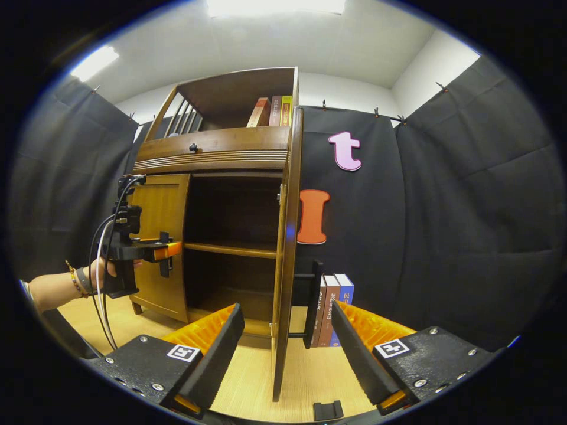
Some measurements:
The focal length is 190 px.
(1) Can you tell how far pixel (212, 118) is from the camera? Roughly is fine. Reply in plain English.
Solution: That's 99 cm.
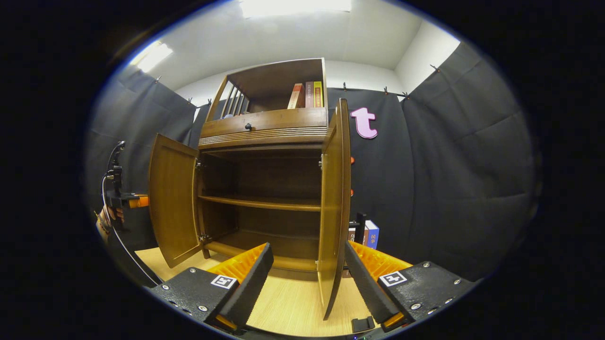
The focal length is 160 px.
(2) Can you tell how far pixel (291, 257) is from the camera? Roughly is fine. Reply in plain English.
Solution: That's 60 cm.
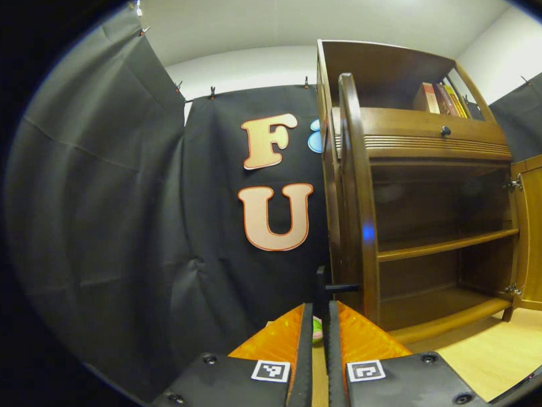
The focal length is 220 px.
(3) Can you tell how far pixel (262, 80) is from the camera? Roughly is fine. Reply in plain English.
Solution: That's 110 cm.
